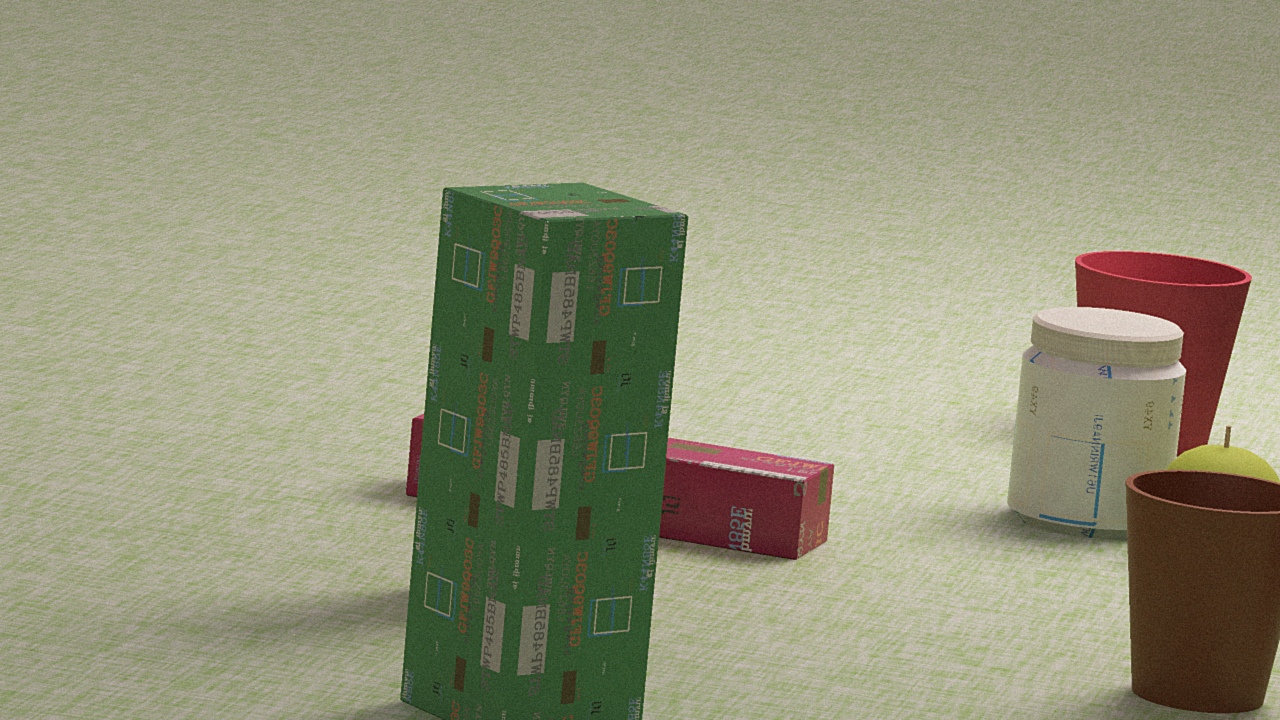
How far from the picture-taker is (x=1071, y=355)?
2748mm

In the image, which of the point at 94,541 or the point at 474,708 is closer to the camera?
the point at 474,708

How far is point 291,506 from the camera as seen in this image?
8.781ft

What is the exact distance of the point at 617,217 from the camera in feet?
7.46

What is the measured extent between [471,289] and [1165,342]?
55.6 centimetres

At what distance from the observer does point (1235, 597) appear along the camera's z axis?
95.75 inches

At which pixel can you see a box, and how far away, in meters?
[543,453], 2.275 meters

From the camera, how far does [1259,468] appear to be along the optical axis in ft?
8.88

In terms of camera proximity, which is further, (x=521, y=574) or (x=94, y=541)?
(x=94, y=541)

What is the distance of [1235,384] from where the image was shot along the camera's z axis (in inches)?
125.07

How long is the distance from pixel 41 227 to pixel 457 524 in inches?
41.60

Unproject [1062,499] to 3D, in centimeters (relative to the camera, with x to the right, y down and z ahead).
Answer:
(20.1, 6.6, 275.7)

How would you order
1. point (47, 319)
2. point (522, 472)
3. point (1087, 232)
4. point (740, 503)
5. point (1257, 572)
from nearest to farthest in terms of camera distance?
point (522, 472) → point (1257, 572) → point (740, 503) → point (47, 319) → point (1087, 232)

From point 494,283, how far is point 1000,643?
367 mm

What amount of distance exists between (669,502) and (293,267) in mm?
640

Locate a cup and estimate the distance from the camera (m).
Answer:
(1203, 588), 2.431 m

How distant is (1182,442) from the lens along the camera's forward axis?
2967 mm

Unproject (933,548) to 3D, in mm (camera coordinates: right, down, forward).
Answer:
(137, 88, 2710)

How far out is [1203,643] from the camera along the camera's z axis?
243.8 centimetres
